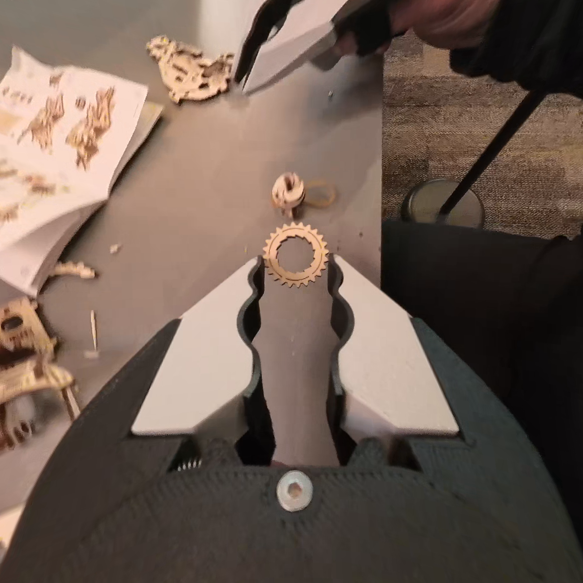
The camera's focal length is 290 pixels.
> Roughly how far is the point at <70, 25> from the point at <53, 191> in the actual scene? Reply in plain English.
The 3D distance between the point at <70, 25> and the point at <53, 191> comes to 20.0 centimeters.
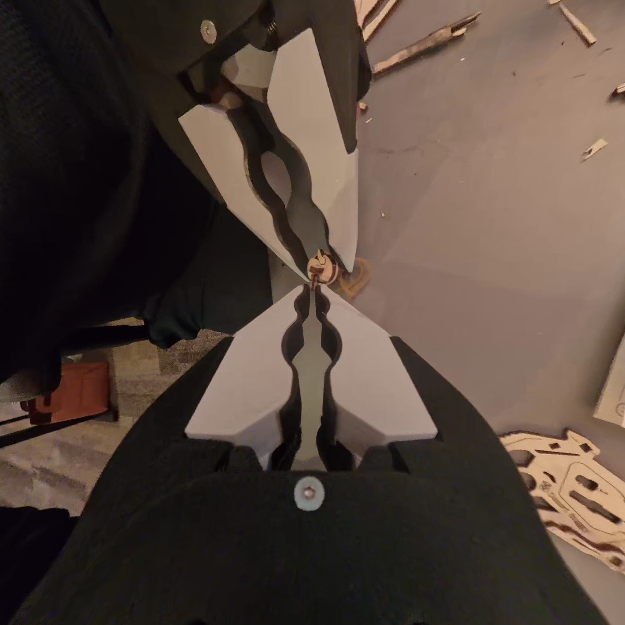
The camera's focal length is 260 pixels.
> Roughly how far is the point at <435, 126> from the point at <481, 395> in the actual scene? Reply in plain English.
The 3D distance between the point at <435, 126> and the point at <481, 395> comes to 15.7 centimeters.
